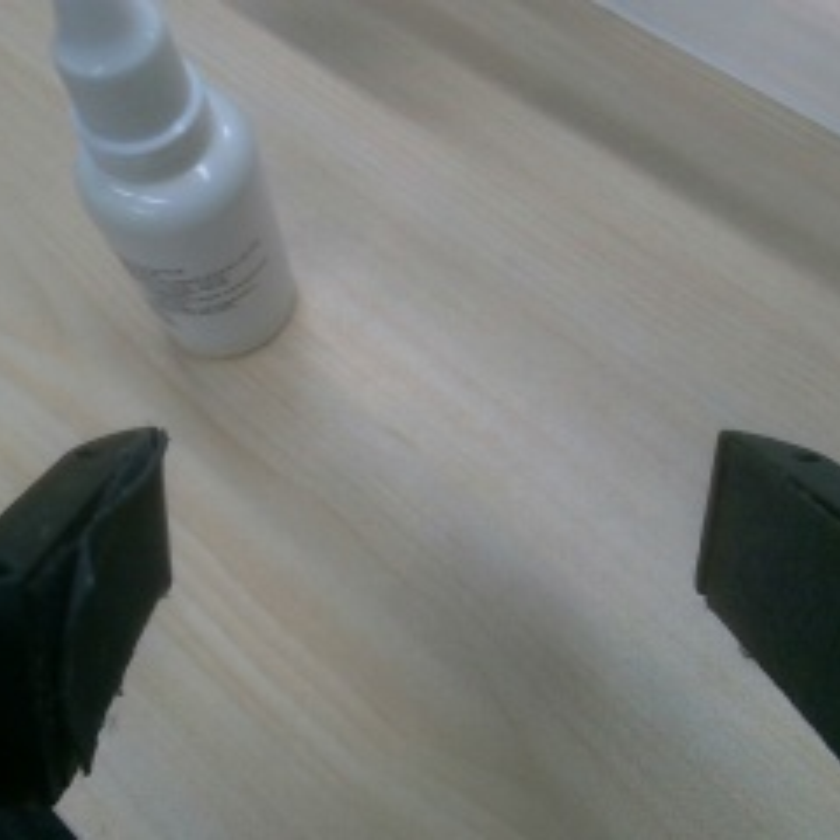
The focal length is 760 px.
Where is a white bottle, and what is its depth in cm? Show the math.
Pixel: (169, 183)
Endpoints: (81, 196), (253, 148)
Size in pixels = sqrt((253 - 81)^2 + (196 - 148)^2) = 179 px
Physical size ≈ 2.8 cm
Distance from the camera = focal length * physical size / size in pixels = 760 * 2.8 / 179 = 11.9 cm
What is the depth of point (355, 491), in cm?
15.2
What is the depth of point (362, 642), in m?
0.14
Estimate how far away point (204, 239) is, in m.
0.12
